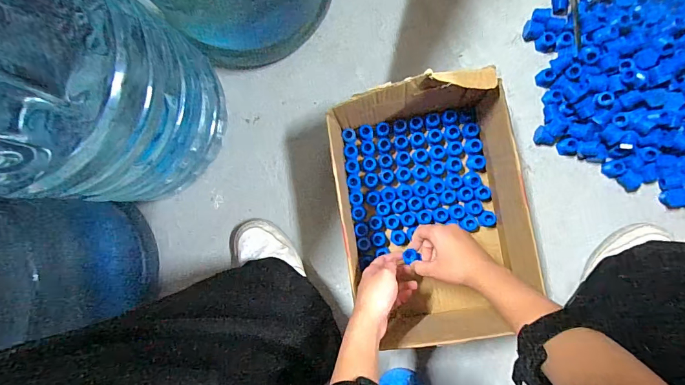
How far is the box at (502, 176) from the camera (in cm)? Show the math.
Opposite edges: (407, 78), (459, 342)
True span ≈ 35.9 cm
Apparent span = √((459 − 407)² + (342 − 78)²) = 269 px
Focal length ≈ 370 px
Depth = focal length × true span / apparent span = 370 × 35.9 / 269 = 49.4 cm
